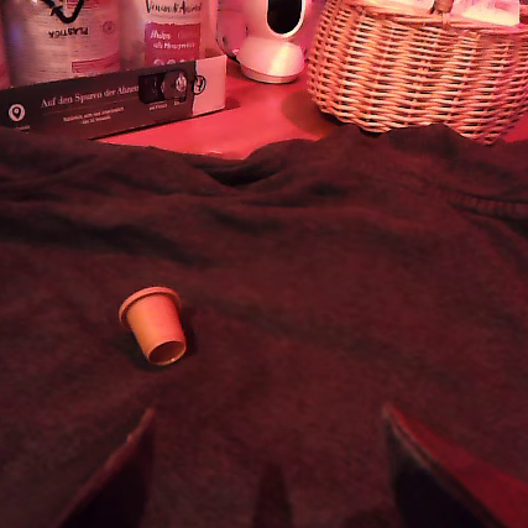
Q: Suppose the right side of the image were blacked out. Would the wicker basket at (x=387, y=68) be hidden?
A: yes
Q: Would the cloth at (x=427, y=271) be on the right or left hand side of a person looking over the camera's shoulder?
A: right
